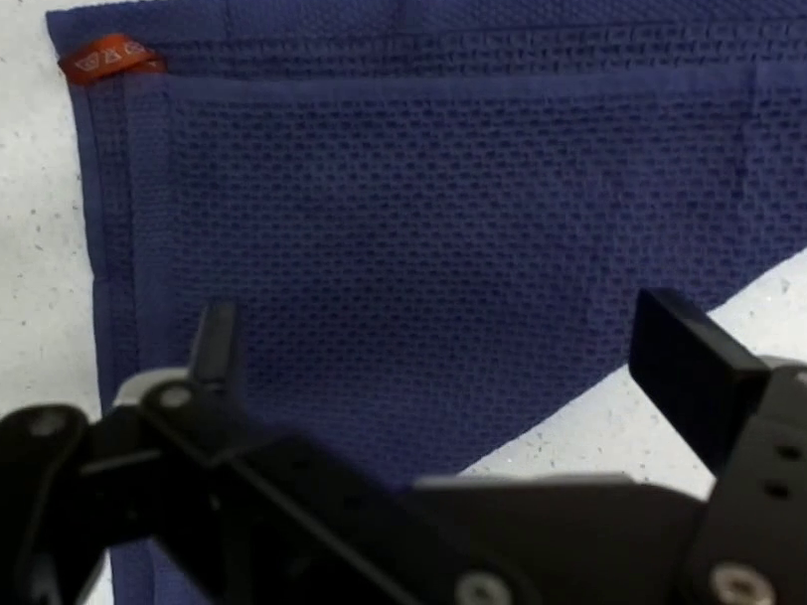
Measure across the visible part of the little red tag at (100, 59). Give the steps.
Physical size ≈ 3.4 cm
Edges: (60, 67), (152, 50)
Apparent size = √((152 - 60)² + (67 - 50)²) = 94 px
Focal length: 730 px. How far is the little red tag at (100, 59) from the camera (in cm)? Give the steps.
Depth = focal length × physical size / apparent size = 730 × 3.4 / 94 = 26.4 cm
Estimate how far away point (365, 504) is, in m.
0.083
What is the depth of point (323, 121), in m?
0.266
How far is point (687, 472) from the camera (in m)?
0.309
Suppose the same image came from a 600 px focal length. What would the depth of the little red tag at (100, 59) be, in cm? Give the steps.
Depth = focal length × physical size / apparent size = 600 × 3.4 / 94 = 21.7 cm
